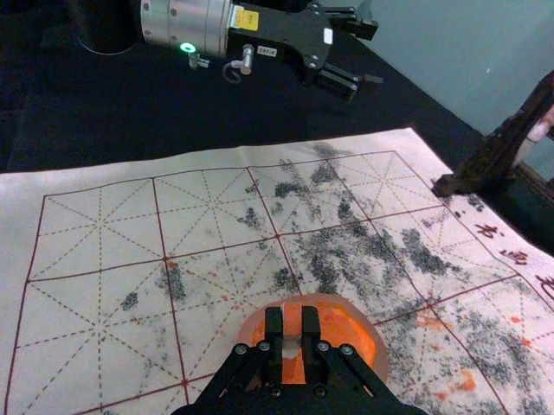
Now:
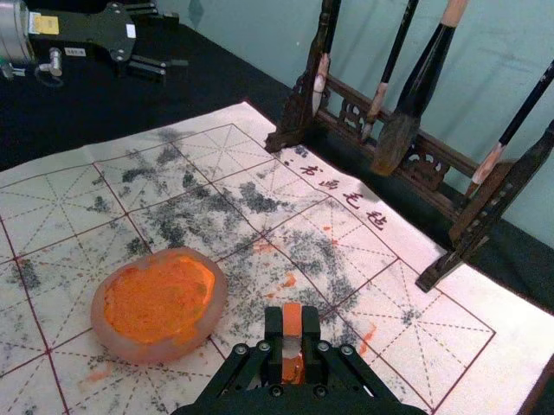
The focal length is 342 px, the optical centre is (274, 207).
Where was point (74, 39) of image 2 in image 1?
[271, 38]
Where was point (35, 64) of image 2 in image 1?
[224, 58]
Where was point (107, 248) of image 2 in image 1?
[254, 272]
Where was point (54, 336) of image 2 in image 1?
[192, 366]
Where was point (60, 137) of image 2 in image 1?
[218, 132]
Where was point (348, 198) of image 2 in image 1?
[543, 283]
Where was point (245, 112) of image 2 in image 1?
[409, 140]
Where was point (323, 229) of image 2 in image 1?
[510, 320]
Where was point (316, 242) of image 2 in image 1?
[501, 336]
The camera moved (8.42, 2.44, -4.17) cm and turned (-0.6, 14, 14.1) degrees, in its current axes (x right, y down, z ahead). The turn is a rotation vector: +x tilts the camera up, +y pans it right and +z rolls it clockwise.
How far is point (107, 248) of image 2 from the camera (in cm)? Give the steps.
Same point in image 1: (254, 272)
Lens distortion: small
Corrected for the turn = (254, 272) rotated by (0.6, -14, -14.1) degrees = (185, 284)
Parallax in x = 185 - 107 = 78 px
Pixels from centre = 185 - 274 = -89 px
Depth = (focal length · move right - pixels from centre · move ahead) / parallax = (342 · 8.42 - (-89) · (-4.17)) / 78 = (2879.64 - 371.13) / 78 = 2508.51 / 78 = 32.2 cm
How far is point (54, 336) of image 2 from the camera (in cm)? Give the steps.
Same point in image 1: (192, 366)
Lens distortion: small
Corrected for the turn = (192, 366) rotated by (0.6, -14, -14.1) degrees = (144, 401)
Parallax in x = 144 - 54 = 90 px
Pixels from centre = 144 - 274 = -130 px
Depth = (focal length · move right - pixels from centre · move ahead) / parallax = (342 · 8.42 - (-130) · (-4.17)) / 90 = (2879.64 - 542.1) / 90 = 2337.54 / 90 = 26.0 cm
